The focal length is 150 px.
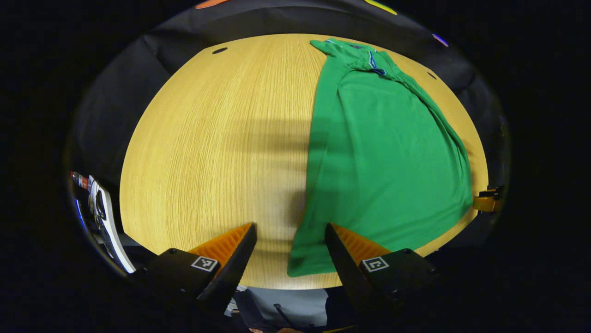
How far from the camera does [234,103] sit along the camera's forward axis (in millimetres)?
214

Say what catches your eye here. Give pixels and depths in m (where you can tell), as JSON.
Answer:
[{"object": "wooden table", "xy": [208, 148], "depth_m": 0.191}, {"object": "green shirt", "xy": [383, 152]}]

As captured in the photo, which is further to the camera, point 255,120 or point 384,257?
point 255,120

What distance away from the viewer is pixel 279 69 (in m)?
0.24

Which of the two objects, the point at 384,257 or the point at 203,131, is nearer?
the point at 384,257

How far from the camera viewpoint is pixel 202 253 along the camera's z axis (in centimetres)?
7.6

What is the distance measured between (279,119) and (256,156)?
0.229 ft

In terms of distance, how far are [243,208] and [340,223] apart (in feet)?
0.39

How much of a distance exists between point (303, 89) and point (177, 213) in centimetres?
30.6

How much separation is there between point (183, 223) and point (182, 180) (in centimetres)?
7.3

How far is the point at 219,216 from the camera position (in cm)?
16.5

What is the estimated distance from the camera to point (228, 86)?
0.759 ft

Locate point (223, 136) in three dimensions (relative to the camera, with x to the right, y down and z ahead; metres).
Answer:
(-0.105, -0.055, 0.196)

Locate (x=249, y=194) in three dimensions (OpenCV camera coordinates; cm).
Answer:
(-5.5, 3.4, 17.3)

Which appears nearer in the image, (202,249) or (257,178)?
(202,249)

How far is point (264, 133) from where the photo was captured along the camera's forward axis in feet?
0.64

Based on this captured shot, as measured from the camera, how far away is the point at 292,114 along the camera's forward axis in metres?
0.20

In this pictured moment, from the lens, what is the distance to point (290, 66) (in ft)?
0.80
